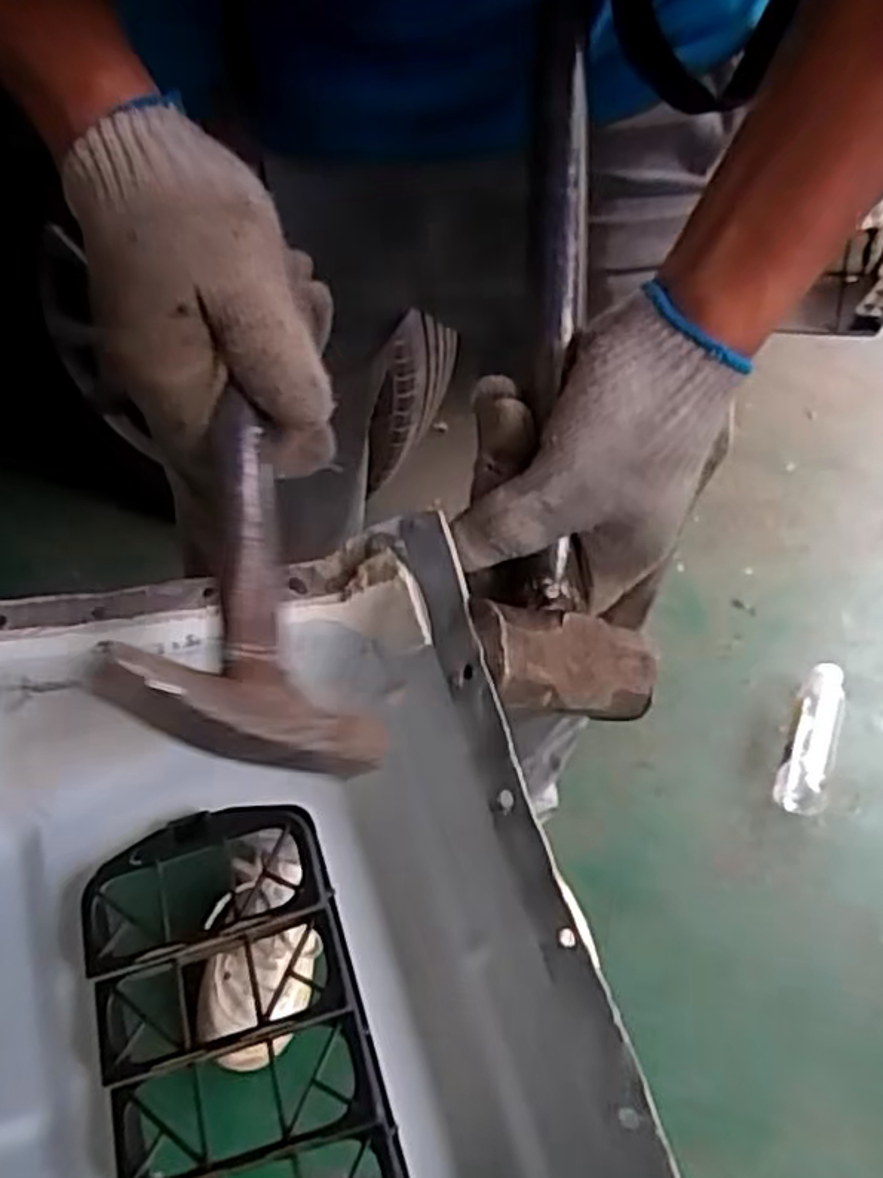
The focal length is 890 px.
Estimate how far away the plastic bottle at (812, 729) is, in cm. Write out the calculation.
Opposite edges: (834, 663), (790, 813)
Physical span ≈ 18.2 cm
Span in the image = √((834 − 790)² + (813 − 663)²) = 156 px
Depth = focal length × physical span / span in the image = 890 × 18.2 / 156 = 103.8 cm
